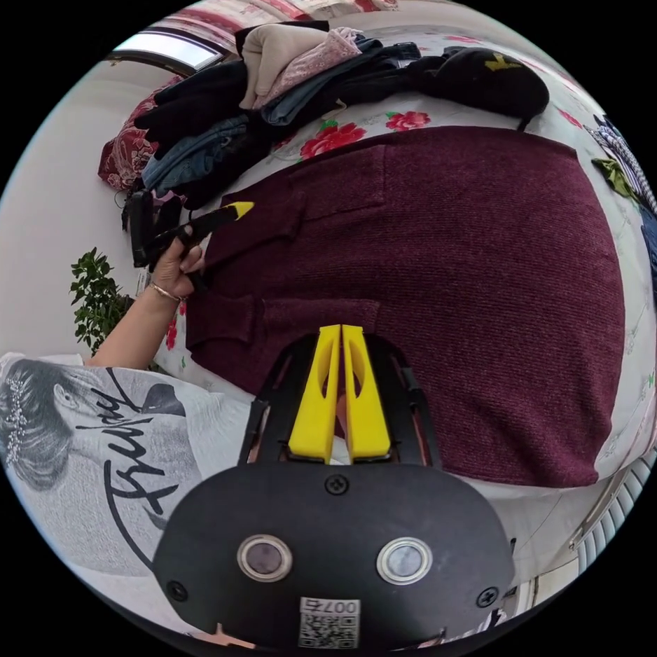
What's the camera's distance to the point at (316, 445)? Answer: 2.3 in.
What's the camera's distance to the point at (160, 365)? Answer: 24.0 in.
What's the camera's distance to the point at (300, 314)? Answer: 10.3 in.
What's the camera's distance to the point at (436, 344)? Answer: 7.3 in.
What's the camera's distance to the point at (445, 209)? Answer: 7.1 in.
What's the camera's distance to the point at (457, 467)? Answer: 5.9 in.
